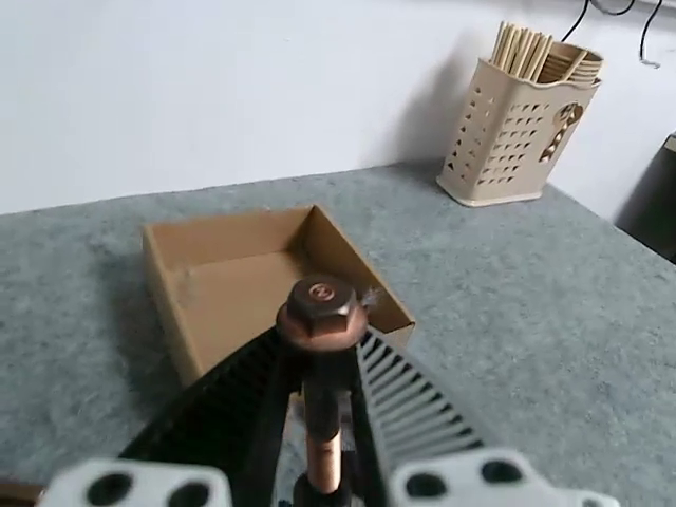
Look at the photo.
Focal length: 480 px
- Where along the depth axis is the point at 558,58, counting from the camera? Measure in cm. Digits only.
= 53.1
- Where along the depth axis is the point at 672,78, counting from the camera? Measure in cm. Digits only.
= 81.1
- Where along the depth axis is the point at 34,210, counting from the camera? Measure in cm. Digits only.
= 42.4
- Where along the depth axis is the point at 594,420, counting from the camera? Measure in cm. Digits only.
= 36.2
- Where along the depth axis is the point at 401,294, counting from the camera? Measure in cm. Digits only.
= 43.4
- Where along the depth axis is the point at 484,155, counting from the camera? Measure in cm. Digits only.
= 54.1
